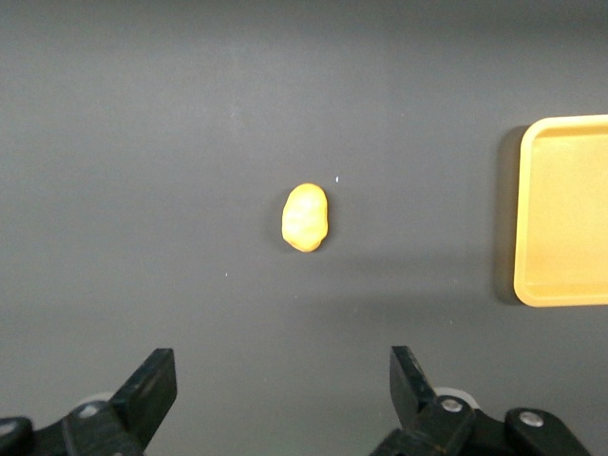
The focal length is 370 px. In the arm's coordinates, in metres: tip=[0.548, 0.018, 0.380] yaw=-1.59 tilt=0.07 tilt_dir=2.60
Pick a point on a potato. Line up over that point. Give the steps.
Potato: pixel (306, 218)
Going straight down, the gripper lands at: (307, 241)
Offset right in the picture ≈ -0.002 m
Offset up in the picture ≈ 0.033 m
Picture right, in the arm's axes = (cos(yaw), sin(yaw)) = (cos(-1.59), sin(-1.59)) = (-0.019, -1.000)
Picture up, in the arm's axes = (-sin(yaw), cos(yaw)) = (1.000, -0.019)
Move = offset right × picture right + offset up × picture up = -0.002 × (-0.019, -1.000) + 0.033 × (1.000, -0.019) = (0.033, 0.001) m
New position = tip + move = (0.548, 0.018) + (0.033, 0.001) = (0.581, 0.019) m
Distance to move = √(0.033² + 0.001²) = 0.033 m
Lined up before moving (within 0.02 m)? 0.033 ≥ 0.02, so no
